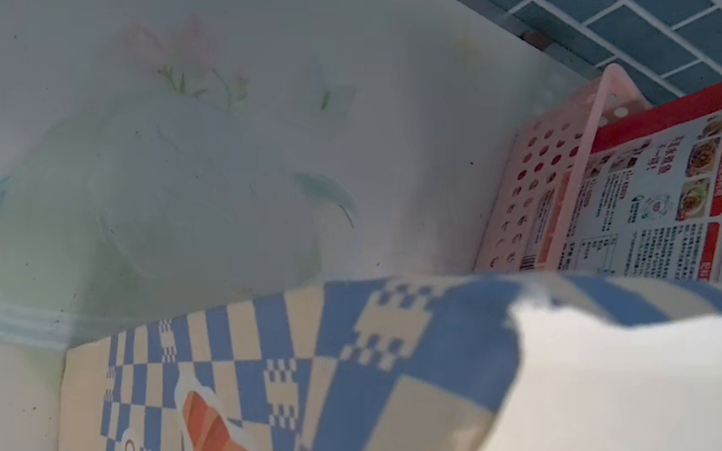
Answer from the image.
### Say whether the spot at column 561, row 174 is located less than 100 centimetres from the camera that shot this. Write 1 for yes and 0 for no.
1

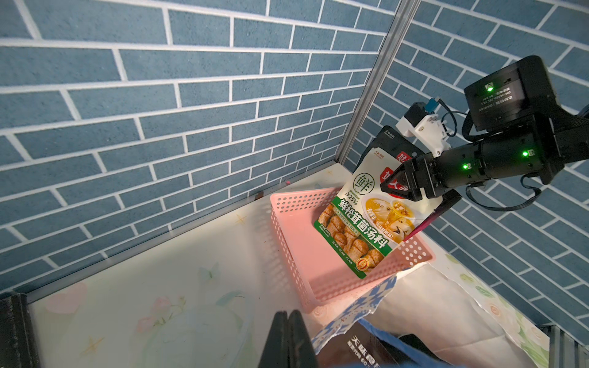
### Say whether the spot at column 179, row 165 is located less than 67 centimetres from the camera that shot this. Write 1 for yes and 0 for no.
1

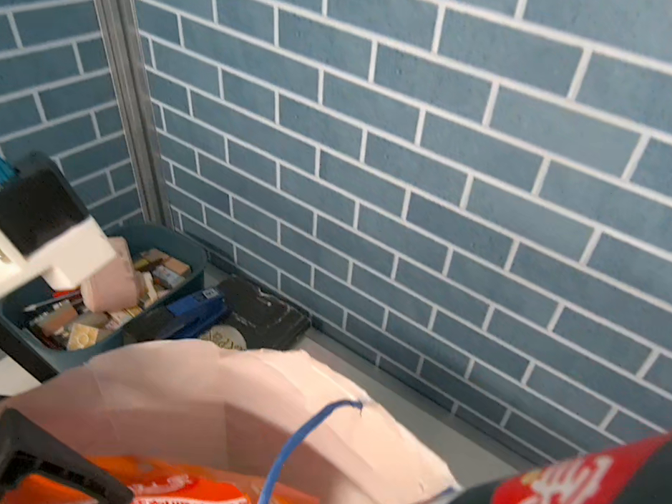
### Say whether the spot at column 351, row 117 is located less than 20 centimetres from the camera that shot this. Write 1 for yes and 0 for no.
0

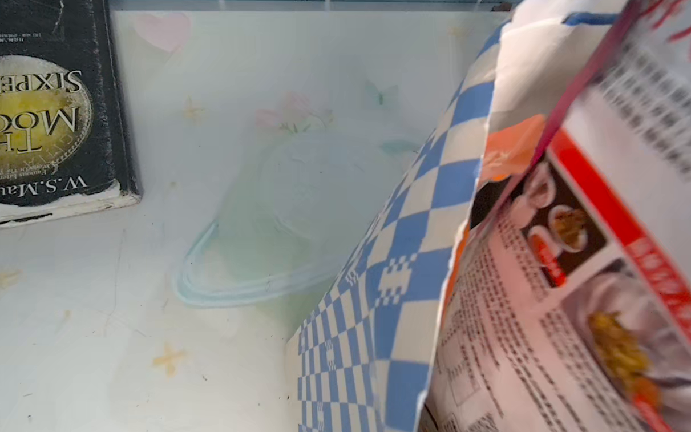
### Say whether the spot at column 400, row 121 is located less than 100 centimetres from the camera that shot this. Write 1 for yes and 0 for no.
1

